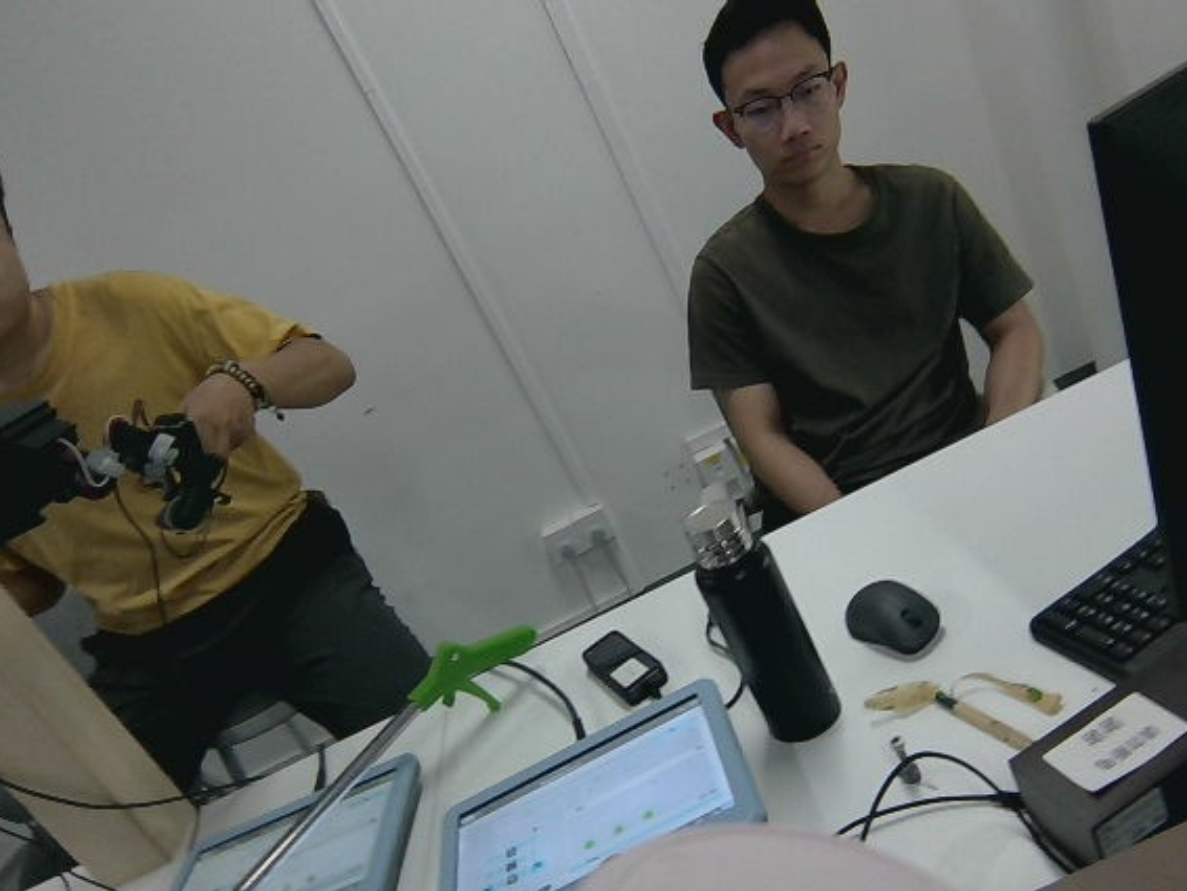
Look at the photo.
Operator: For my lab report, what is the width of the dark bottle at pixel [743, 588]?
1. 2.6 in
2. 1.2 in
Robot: 1.
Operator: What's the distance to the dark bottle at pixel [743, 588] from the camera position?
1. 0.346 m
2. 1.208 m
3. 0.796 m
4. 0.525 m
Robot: 3.
